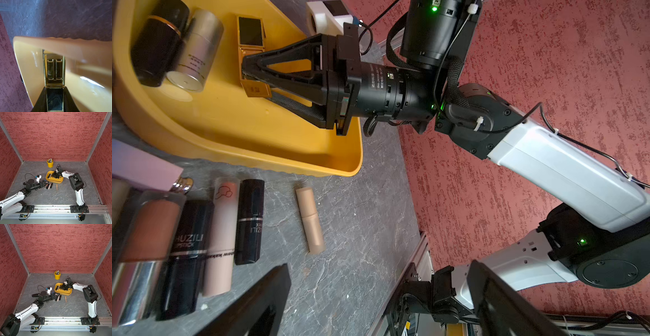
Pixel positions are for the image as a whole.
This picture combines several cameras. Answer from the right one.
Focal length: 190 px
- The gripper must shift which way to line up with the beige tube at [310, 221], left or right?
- left
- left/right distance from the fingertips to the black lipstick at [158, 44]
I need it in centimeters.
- left 17.3cm
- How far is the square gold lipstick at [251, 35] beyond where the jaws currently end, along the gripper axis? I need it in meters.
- 0.165m
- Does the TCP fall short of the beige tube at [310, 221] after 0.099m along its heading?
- yes
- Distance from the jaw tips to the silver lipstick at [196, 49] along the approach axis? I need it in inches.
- 5.1in
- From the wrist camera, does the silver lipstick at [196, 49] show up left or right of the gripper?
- left
